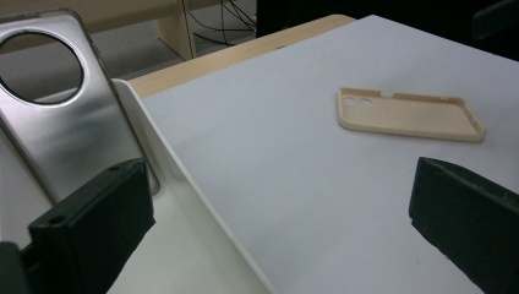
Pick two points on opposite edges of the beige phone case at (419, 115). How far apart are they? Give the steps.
Physical size ≈ 17.2 cm
Edges: (337, 108), (478, 121)
Size in the image = √((478 − 337)² + (121 − 108)²) = 142 px
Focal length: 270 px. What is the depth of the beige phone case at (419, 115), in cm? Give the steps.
Distance from the camera = focal length × physical size / size in the image = 270 × 17.2 / 142 = 32.7 cm
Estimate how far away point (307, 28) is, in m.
0.598
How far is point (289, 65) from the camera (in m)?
0.435
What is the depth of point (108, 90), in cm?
21.7
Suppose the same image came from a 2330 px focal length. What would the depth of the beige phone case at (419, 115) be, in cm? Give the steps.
Distance from the camera = focal length × physical size / size in the image = 2330 × 17.2 / 142 = 282.2 cm
